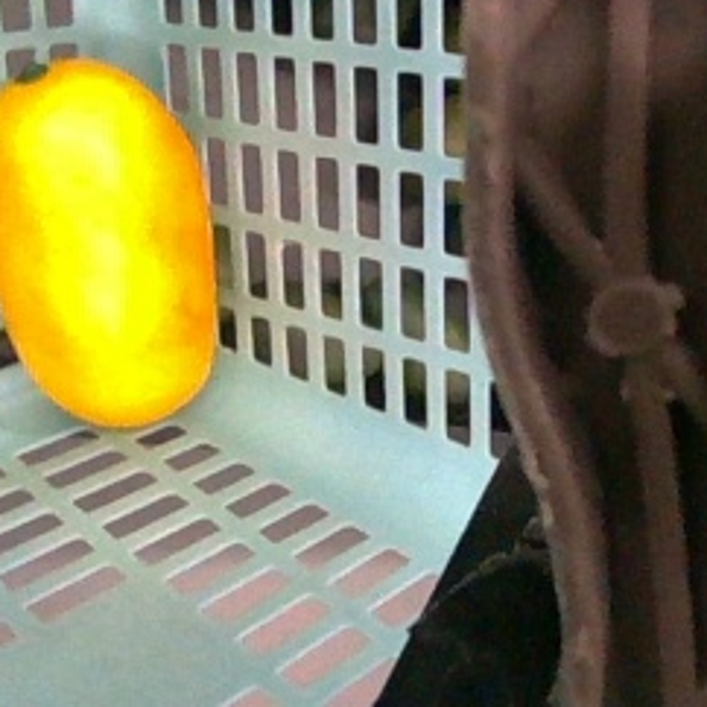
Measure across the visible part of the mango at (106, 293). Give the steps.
Real size ≈ 10.3 cm
Opposite edges: (60, 59), (134, 429)
Apparent size = √((134 - 60)² + (429 - 59)²) = 377 px
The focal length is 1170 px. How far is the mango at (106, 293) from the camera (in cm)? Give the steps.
Depth = focal length · real size / apparent size = 1170 · 10.3 / 377 = 32.0 cm
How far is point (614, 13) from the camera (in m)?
0.07
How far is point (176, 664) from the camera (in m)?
0.26
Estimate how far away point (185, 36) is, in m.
0.34
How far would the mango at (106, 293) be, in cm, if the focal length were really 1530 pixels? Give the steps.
Depth = focal length · real size / apparent size = 1530 · 10.3 / 377 = 41.8 cm
